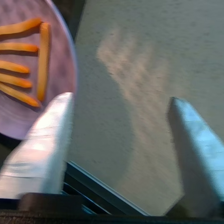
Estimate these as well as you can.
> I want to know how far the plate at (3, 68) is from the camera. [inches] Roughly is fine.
Roughly 10 inches from the viewpoint.
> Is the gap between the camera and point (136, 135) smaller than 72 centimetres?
Yes.
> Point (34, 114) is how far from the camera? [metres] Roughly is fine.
0.27 metres or so.
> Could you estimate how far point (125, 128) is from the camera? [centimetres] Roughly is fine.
I'd estimate 33 centimetres.
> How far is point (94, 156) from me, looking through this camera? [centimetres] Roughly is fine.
Its depth is about 37 centimetres.
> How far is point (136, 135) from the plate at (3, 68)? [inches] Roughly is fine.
Somewhere around 9 inches.
